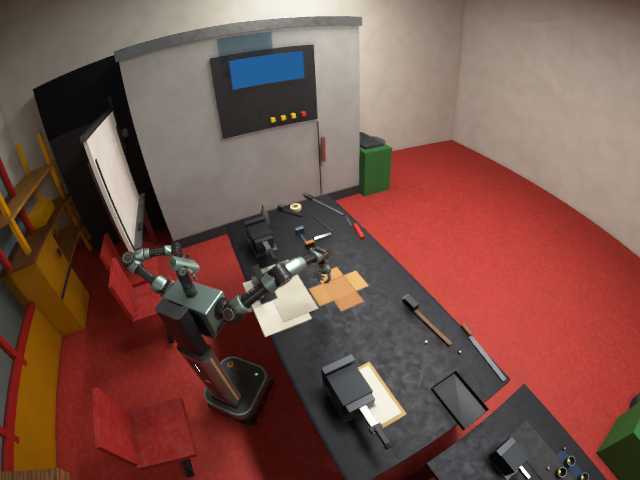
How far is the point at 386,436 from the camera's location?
1246mm

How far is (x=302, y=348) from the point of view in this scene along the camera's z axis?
168.4cm

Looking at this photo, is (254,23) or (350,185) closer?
(254,23)

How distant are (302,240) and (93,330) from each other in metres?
2.67

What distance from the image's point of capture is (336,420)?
4.377ft

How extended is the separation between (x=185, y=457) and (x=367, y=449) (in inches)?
45.25

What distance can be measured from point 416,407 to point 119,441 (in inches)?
68.87

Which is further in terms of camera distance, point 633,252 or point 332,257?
point 633,252

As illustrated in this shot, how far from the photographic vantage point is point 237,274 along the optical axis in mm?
3394

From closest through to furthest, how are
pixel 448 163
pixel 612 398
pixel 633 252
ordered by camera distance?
pixel 612 398 → pixel 633 252 → pixel 448 163

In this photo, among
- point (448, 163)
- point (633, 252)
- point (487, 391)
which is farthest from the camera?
point (448, 163)

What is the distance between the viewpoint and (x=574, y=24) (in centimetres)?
280.6

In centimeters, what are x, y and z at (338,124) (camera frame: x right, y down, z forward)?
(24.5, -152.9, 384.9)

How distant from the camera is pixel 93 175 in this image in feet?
6.60

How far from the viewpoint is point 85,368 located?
91.63 inches

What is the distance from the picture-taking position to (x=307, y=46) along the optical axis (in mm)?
3026

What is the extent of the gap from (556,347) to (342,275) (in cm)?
237.5

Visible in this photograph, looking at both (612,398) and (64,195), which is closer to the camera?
(612,398)

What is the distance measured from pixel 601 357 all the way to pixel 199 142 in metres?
5.04

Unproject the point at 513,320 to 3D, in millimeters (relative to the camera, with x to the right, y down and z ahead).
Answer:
(1990, 828, 2638)

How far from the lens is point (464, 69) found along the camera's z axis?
5392 mm

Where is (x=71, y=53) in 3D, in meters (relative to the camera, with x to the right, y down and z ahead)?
(-3.300, -2.477, 2.558)

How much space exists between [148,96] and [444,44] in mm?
5529
